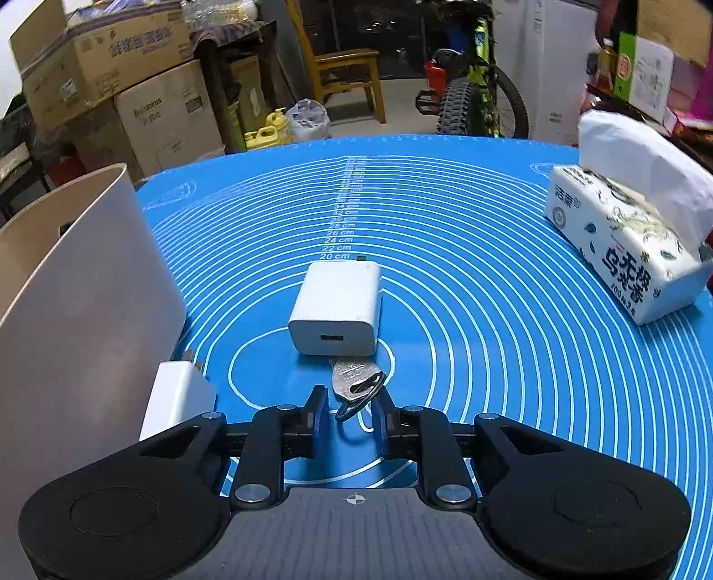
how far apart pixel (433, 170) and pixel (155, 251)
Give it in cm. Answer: 27.6 centimeters
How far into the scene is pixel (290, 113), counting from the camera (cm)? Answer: 160.7 centimeters
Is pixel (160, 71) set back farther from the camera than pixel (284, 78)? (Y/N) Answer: N
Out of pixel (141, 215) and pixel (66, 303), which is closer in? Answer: pixel (66, 303)
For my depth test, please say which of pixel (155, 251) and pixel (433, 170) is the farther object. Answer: pixel (433, 170)
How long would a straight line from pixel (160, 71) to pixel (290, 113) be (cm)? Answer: 97.6 centimeters
